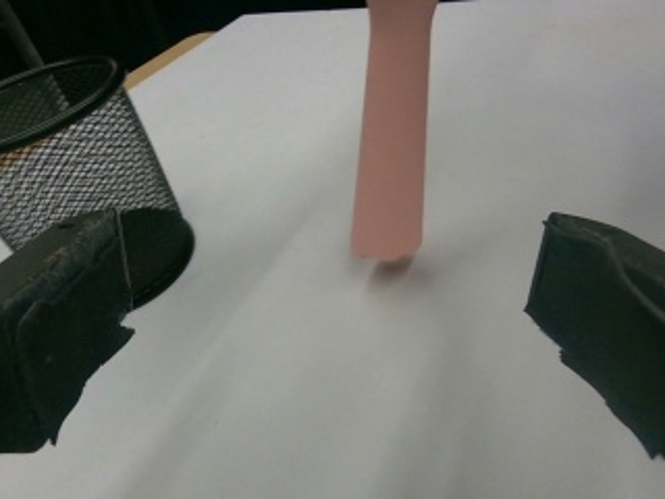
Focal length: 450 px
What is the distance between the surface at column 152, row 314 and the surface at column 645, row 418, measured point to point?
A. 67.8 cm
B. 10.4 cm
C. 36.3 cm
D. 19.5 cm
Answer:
D. 19.5 cm
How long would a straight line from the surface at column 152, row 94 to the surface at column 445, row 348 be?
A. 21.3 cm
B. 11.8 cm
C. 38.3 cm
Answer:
C. 38.3 cm
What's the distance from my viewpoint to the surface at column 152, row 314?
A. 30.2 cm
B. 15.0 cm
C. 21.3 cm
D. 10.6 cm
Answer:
C. 21.3 cm
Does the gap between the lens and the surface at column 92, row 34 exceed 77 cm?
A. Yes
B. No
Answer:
A. Yes
